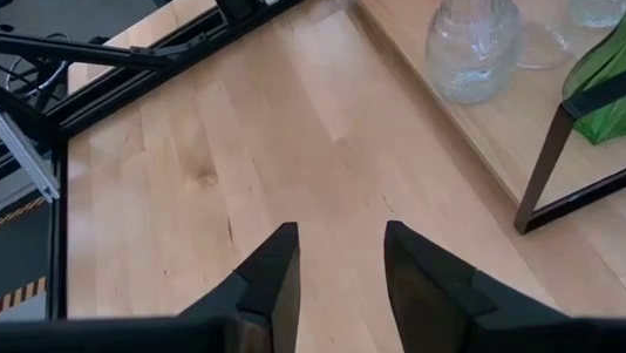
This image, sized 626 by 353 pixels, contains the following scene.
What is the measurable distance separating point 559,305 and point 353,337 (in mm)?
162

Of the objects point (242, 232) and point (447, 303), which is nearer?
point (447, 303)

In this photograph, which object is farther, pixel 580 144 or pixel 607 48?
pixel 580 144

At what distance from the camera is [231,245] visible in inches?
16.11

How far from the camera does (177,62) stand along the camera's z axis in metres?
0.558

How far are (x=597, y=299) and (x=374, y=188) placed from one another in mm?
196

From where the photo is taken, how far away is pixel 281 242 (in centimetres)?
9.0

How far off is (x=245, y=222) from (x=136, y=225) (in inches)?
6.11

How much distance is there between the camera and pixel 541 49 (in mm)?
344

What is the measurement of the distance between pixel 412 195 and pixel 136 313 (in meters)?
0.321

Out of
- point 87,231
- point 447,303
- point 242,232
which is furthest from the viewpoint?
point 87,231

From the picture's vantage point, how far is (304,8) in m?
0.545

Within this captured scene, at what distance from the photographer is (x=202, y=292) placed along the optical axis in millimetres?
395

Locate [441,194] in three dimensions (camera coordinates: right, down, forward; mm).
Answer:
(120, 16, 361)

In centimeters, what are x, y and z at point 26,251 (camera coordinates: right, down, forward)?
(-127.1, 33.3, 162.2)

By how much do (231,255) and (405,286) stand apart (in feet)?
1.117

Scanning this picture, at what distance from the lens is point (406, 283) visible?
86 millimetres

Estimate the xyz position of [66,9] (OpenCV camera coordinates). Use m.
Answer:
(-1.704, -1.150, 2.545)

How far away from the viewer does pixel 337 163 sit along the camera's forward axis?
413mm

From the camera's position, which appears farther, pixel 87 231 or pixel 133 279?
pixel 87 231

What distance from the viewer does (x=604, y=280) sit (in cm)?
29.1

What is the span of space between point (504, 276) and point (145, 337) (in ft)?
1.095

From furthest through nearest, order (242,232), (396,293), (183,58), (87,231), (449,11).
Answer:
(183,58) > (87,231) > (242,232) > (449,11) > (396,293)
